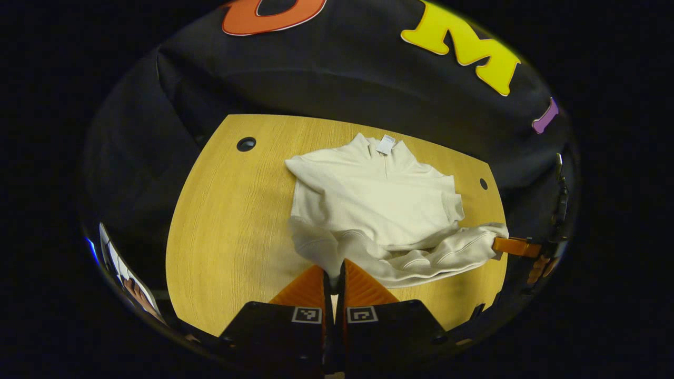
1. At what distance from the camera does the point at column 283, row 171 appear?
It's 34.5 centimetres away.
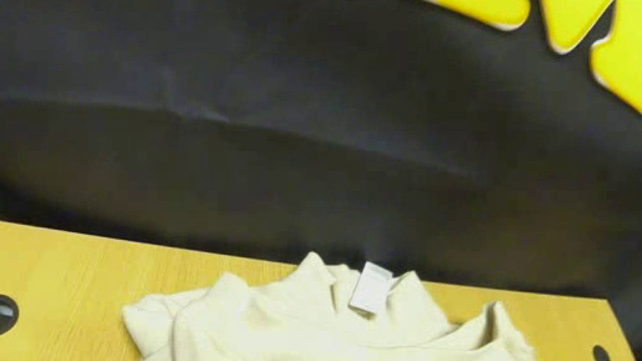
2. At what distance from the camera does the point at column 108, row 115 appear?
It's 34.4 centimetres away.
